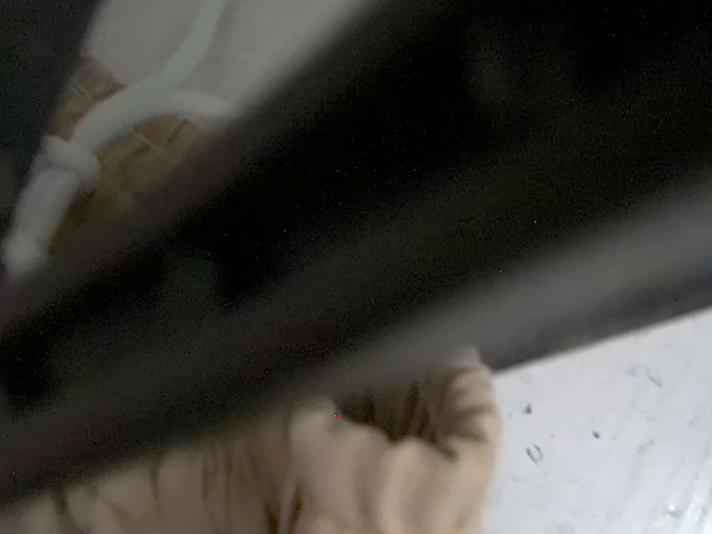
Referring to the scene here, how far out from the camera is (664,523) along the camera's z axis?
0.484 feet

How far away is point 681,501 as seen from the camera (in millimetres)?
149

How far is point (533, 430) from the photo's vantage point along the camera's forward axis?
0.153 meters

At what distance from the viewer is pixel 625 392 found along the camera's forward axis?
0.157m

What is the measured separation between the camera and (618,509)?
0.148m

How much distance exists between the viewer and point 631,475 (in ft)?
0.493
